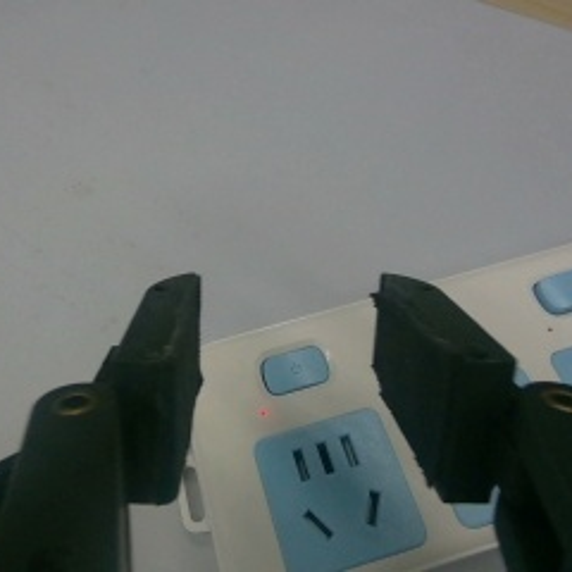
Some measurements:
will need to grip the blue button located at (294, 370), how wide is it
1.1 centimetres
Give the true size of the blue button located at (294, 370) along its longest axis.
1.7 centimetres
